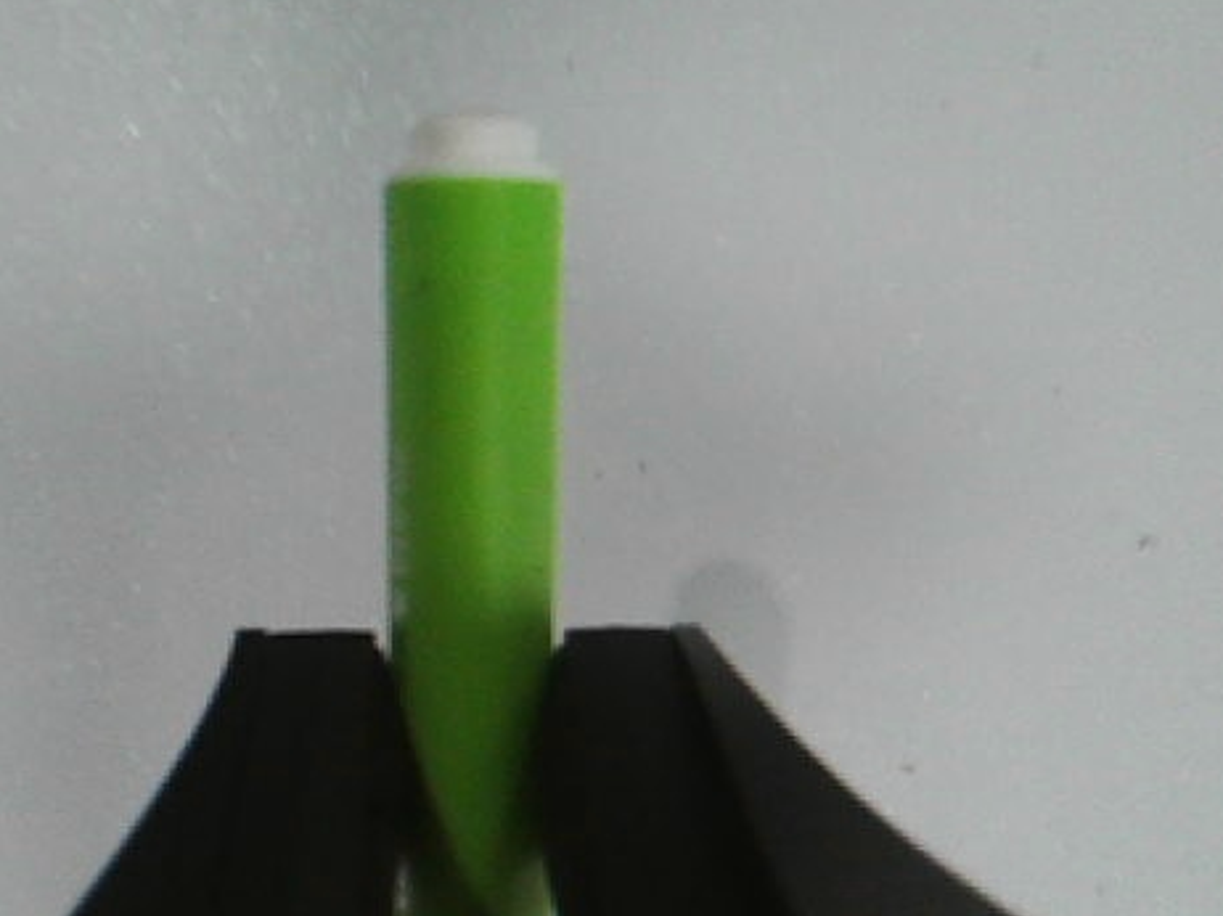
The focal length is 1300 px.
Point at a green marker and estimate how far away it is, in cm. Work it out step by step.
Pixel: (472, 205)
Opposite edges: (393, 581), (554, 581)
Size in pixels = 554 − 393 = 161 px
Physical size ≈ 1.3 cm
Depth = focal length × physical size ÷ size in pixels = 1300 × 1.3 ÷ 161 = 10.5 cm
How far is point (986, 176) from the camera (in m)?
0.188
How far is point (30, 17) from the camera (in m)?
0.204
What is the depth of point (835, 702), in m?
0.184
